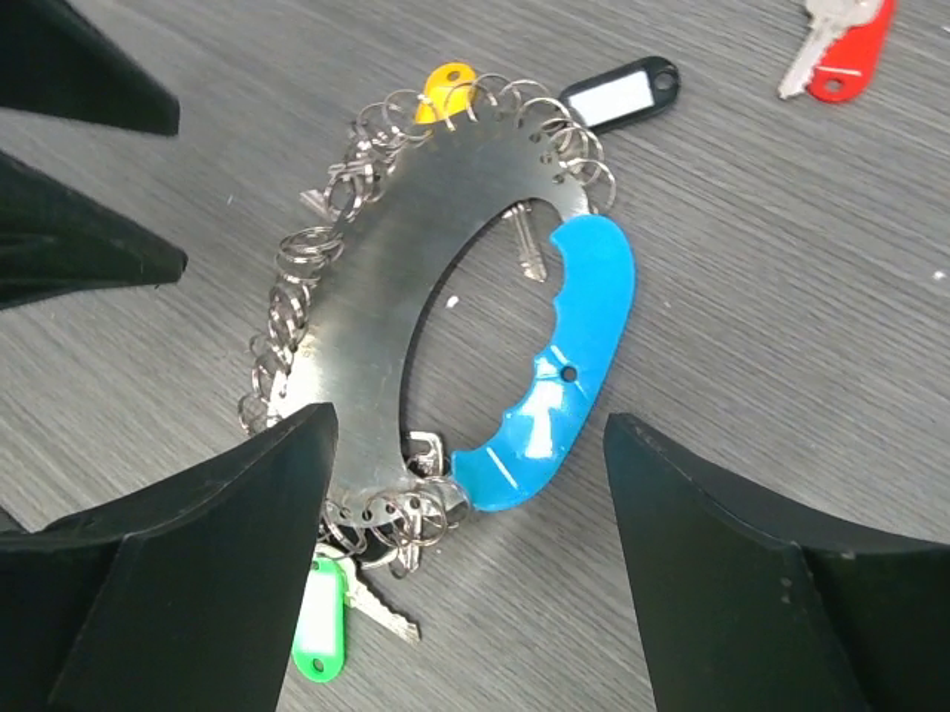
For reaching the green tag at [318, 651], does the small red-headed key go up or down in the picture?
Down
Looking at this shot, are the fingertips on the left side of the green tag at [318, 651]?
No
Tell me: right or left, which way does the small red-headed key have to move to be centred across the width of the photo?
Left
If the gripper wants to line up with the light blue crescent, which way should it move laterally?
Right
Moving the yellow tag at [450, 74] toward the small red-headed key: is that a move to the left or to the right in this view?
Right
